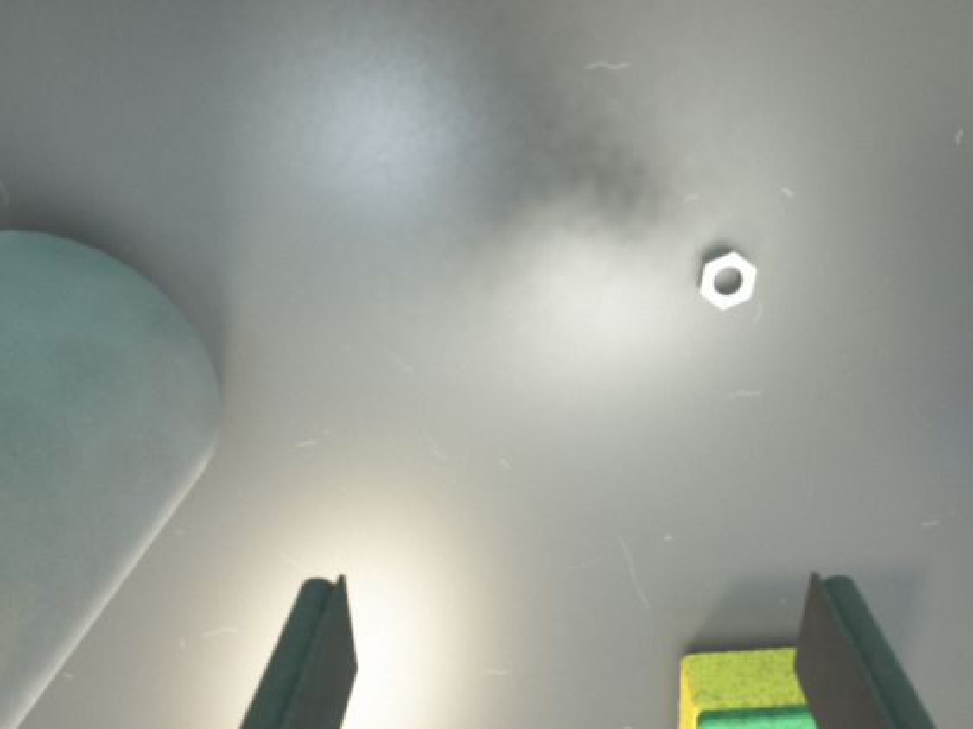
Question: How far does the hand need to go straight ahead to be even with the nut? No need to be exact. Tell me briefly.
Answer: 4 inches from the fingertips.

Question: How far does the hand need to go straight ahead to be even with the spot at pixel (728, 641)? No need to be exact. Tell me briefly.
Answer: 4 inches from the fingertips.

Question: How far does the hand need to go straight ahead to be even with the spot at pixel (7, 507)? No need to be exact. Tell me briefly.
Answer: 1 inch from the fingertips.

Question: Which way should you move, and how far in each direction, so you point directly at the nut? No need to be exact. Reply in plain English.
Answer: Needs 2 inches to the right and 1 inch up to point at the nut.

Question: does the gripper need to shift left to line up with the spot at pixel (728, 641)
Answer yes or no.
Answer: No

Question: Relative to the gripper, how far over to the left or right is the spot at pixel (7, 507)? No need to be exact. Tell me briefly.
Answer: Looks like 4 inches to the left.

